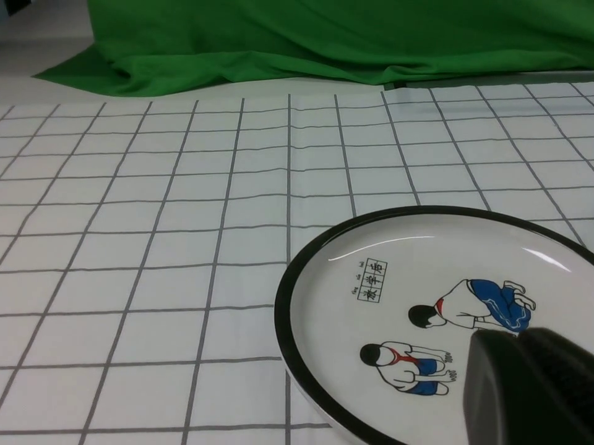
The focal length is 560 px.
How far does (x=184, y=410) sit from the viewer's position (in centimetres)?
26.3

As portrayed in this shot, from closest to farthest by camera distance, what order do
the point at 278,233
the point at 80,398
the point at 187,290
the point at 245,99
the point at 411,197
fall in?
the point at 80,398
the point at 187,290
the point at 278,233
the point at 411,197
the point at 245,99

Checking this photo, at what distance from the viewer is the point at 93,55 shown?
2.178 feet

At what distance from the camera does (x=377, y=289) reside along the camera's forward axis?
1.047 feet

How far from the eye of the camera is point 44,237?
382 millimetres

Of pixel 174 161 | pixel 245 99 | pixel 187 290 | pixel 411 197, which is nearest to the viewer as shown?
pixel 187 290

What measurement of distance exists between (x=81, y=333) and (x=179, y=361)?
61mm

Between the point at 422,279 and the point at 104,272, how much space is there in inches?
7.67

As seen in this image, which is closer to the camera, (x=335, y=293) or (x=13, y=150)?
(x=335, y=293)

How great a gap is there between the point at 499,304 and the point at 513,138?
22.1cm

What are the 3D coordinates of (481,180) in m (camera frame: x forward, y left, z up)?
(0.426, -0.140, 0.032)

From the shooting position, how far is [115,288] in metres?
0.337

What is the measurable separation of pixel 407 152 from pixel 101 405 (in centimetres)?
30.9

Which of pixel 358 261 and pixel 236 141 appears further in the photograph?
pixel 236 141

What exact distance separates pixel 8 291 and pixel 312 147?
25.6 centimetres

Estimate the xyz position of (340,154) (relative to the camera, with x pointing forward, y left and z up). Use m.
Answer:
(0.466, -0.036, 0.057)

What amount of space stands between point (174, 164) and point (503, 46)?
37.2 cm

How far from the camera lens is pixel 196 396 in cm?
27.0

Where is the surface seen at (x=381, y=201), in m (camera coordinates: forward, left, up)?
(0.406, -0.061, 0.015)

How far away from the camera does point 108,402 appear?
0.882 ft

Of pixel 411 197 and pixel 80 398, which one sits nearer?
pixel 80 398

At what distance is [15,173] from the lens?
454 millimetres

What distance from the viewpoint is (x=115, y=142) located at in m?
0.497
